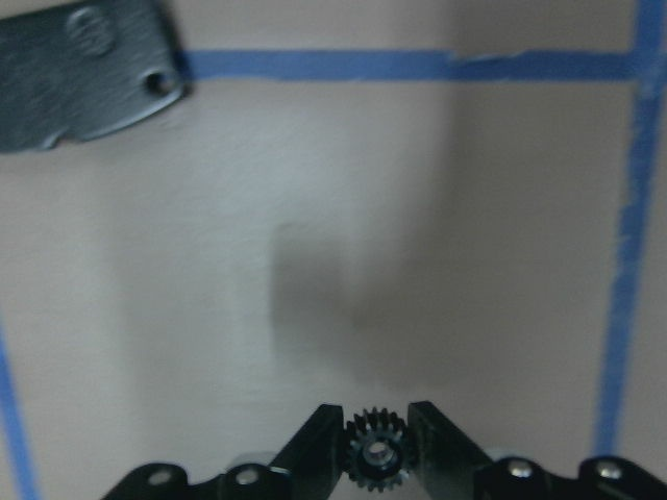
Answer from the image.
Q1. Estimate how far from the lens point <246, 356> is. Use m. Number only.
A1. 0.19

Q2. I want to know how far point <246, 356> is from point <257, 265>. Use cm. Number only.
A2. 4

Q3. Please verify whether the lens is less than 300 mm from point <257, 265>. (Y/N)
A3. Y

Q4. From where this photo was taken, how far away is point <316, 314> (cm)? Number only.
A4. 19

